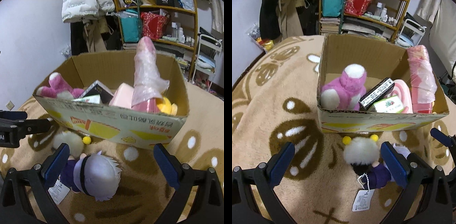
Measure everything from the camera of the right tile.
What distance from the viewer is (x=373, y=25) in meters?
0.683

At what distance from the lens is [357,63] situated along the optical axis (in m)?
0.213

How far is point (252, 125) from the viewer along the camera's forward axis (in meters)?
0.166

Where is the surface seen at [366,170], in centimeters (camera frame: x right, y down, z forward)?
(4.0, 10.0, 16.0)

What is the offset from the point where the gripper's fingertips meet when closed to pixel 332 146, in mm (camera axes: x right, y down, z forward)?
(-12, 28, 56)

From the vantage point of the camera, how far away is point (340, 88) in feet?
0.364

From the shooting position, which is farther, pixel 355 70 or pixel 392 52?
pixel 392 52

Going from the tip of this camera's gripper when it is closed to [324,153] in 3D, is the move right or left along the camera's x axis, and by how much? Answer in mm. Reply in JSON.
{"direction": "left", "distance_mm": 27}

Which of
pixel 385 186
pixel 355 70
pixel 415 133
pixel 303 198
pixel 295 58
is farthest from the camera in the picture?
pixel 295 58

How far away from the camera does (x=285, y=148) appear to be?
8.4 cm

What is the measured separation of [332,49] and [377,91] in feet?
0.375

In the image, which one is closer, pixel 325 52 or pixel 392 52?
pixel 325 52

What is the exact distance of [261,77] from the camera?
237mm

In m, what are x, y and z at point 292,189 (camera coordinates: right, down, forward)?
(-0.092, 0.144, 0.140)

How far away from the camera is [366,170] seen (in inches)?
6.30

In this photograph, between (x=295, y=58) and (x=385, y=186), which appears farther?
(x=295, y=58)

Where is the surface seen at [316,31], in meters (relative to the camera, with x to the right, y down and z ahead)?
(-0.251, -0.774, 0.777)

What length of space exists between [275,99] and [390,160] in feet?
0.766

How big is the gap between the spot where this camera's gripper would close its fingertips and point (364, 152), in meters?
0.050

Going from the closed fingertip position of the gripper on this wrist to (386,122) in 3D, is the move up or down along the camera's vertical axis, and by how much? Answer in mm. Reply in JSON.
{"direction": "up", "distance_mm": 22}

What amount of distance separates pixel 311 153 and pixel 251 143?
139 mm

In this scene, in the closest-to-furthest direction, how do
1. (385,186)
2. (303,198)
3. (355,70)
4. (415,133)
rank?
1. (355,70)
2. (303,198)
3. (385,186)
4. (415,133)

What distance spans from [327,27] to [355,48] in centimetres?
83.7

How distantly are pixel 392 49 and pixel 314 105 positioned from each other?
197 mm

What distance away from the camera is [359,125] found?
0.466 ft

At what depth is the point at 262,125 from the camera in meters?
0.171

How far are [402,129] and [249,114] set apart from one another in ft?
1.129
